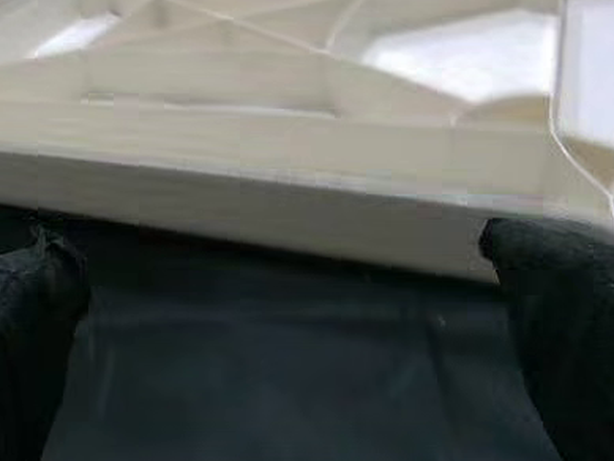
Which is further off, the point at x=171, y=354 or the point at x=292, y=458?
The point at x=171, y=354

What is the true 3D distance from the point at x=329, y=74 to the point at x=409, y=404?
Around 17.2cm

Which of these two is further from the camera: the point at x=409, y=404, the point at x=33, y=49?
The point at x=33, y=49

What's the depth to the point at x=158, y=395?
Around 18.1cm

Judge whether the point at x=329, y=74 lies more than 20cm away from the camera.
Yes

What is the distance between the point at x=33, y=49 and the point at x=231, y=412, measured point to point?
Around 36.9cm

